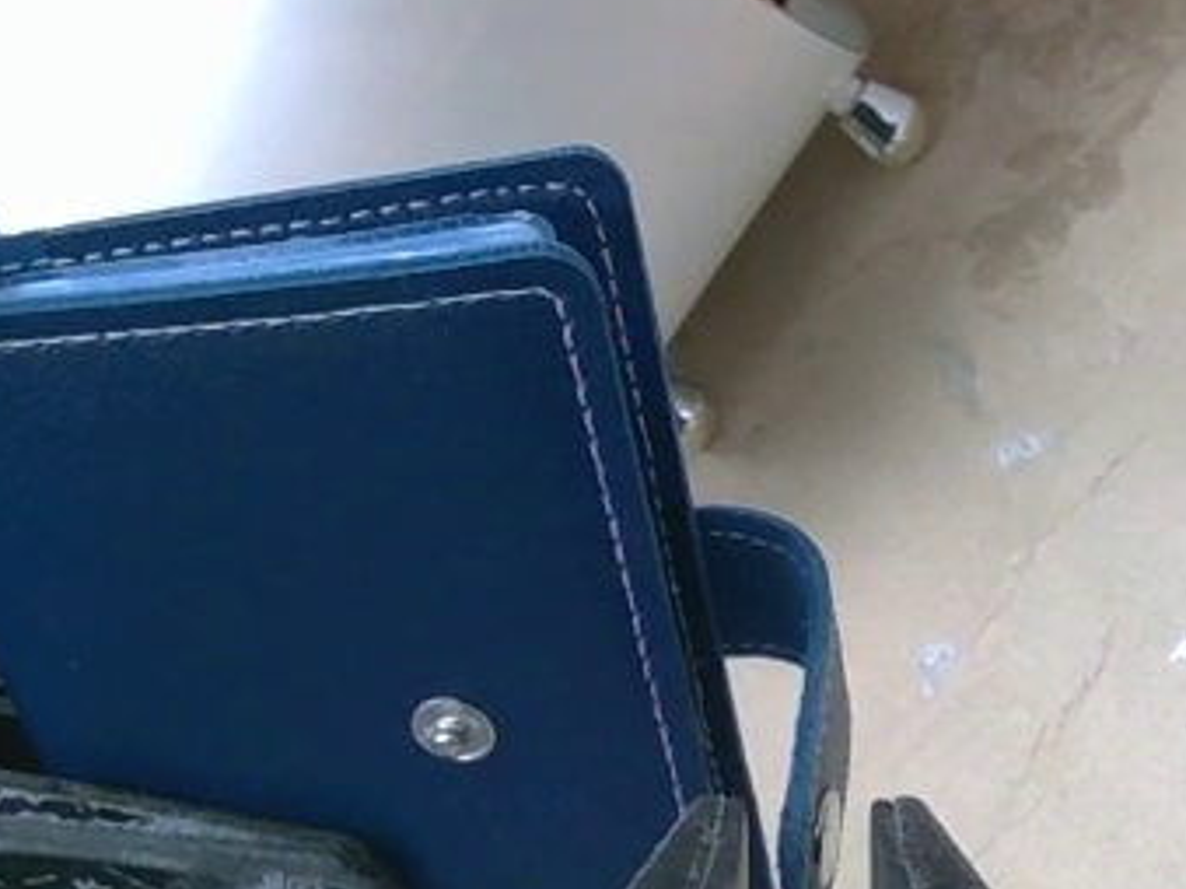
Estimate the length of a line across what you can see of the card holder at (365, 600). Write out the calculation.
Physical span ~ 8.3 cm
Edges: (10, 690), (766, 515)
Span in the image = sqrt((766 - 10)**2 + (690 - 515)**2) = 776 px
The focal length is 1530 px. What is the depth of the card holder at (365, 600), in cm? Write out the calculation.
Distance from the camera = focal length * physical span / span in the image = 1530 * 8.3 / 776 = 16.4 cm
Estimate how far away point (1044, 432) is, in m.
0.45
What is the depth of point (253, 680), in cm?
15.8
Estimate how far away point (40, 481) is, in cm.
14.4
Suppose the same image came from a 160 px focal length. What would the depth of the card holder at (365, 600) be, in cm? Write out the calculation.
Distance from the camera = focal length * physical span / span in the image = 160 * 8.3 / 776 = 1.7 cm
